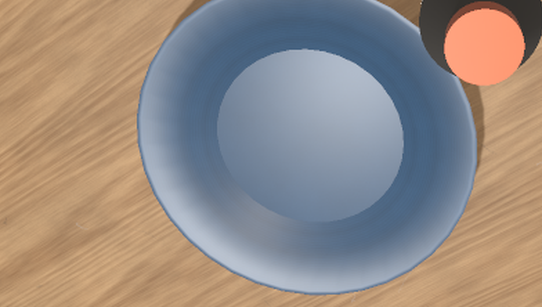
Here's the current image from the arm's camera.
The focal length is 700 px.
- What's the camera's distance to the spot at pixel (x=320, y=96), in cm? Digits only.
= 41.2
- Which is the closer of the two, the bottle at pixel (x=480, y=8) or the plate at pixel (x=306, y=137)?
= bottle
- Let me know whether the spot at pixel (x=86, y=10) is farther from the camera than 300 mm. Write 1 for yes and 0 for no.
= 1
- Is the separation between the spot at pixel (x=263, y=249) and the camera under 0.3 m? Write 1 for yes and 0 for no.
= 0
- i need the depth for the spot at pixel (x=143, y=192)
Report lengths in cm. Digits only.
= 47.6
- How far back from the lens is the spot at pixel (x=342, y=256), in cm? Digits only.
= 44.6
